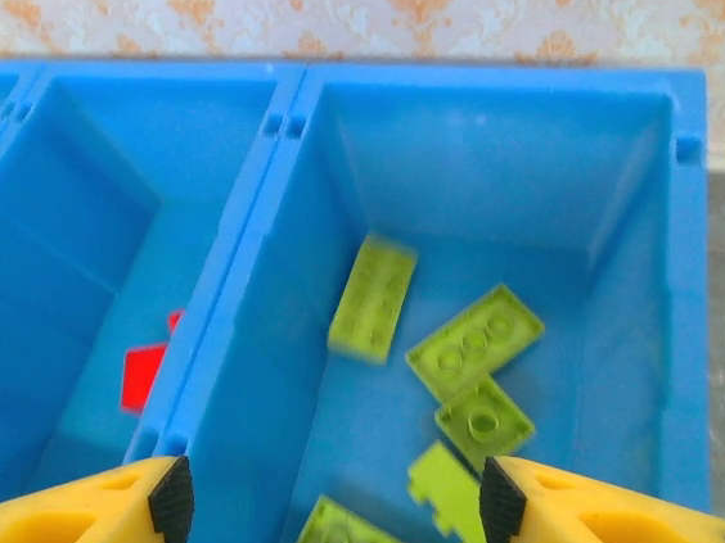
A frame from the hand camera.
A crop window is centered on the lime green brick at (496, 327). To re-center it on the lime green lego at (361, 330), which way should it slide, right or left?

left

After rotating the picture half a turn, is the lime green lego at (361, 330) on the left or right of the lime green brick at (496, 327)?

right

